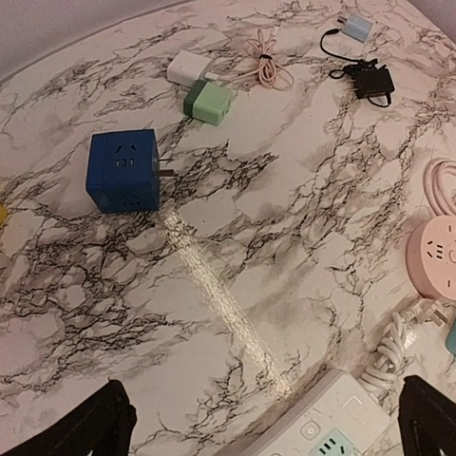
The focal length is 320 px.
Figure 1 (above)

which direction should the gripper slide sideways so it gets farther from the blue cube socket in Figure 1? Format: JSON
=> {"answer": "right"}
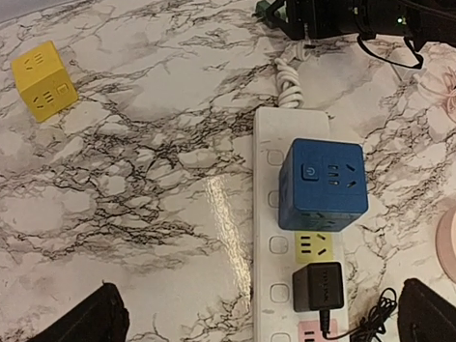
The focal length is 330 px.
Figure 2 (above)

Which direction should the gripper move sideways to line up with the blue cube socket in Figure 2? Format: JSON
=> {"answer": "right"}
